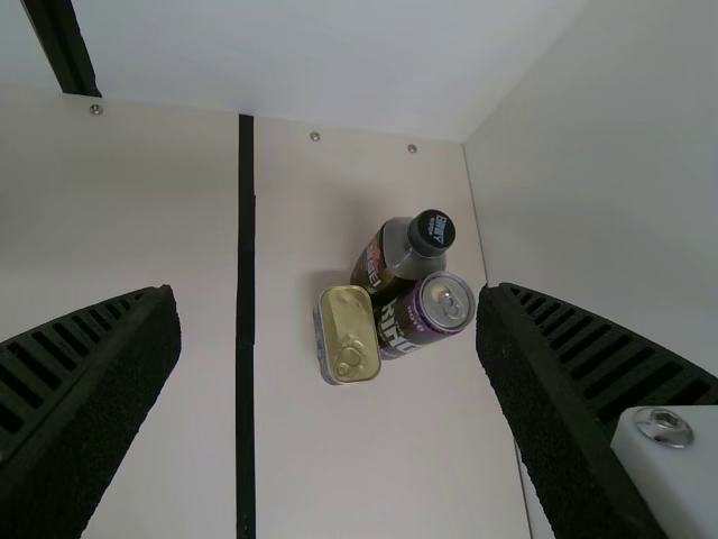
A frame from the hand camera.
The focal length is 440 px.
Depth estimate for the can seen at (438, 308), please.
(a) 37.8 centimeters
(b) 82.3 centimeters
a
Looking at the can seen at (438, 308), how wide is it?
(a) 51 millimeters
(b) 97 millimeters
a
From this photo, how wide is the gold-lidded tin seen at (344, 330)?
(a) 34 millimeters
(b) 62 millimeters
b
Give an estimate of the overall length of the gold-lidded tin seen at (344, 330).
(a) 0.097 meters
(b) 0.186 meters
a
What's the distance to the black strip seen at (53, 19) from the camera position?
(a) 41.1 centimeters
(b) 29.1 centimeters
a
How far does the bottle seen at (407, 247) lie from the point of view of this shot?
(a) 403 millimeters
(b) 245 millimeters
a
